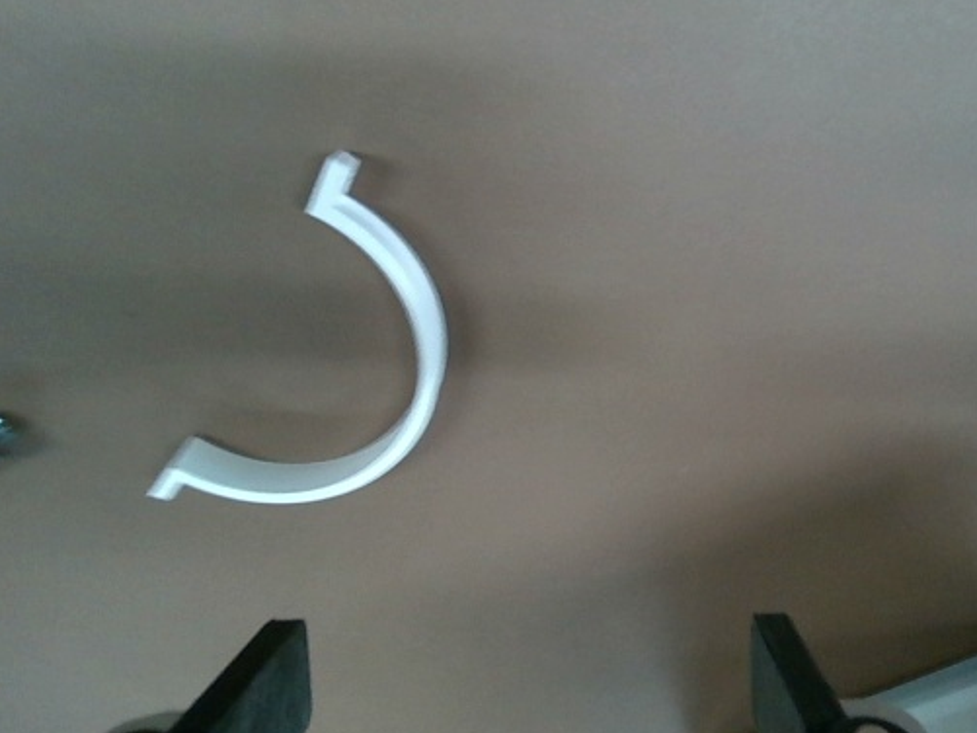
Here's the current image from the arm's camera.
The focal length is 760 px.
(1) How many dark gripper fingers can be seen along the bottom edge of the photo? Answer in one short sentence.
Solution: There are two dark gripper fingers.
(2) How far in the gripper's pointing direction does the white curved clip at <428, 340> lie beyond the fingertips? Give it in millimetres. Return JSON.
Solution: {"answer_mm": 189}
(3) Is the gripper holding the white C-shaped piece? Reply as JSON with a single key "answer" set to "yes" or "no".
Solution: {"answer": "no"}
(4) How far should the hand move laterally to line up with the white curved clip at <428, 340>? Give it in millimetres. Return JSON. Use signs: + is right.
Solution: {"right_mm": -61}
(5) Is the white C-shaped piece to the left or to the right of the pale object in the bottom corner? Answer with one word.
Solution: Left
